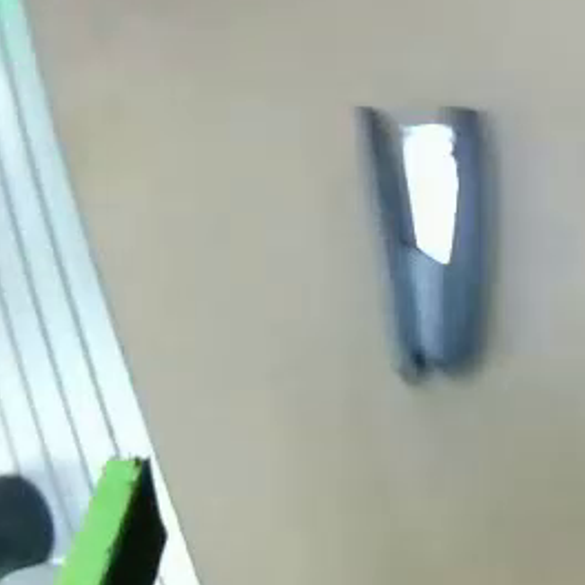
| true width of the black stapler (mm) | 46 |
